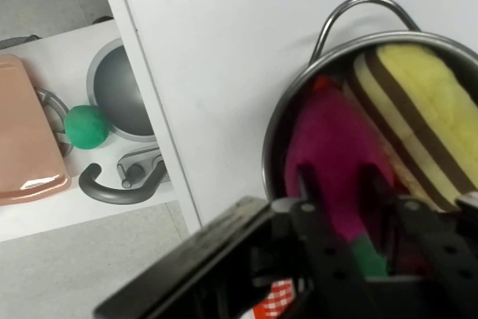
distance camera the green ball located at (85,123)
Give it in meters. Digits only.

0.581

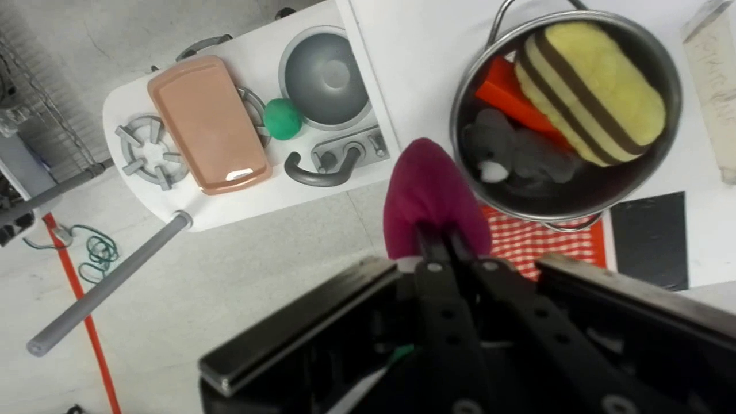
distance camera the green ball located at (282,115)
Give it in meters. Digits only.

0.670

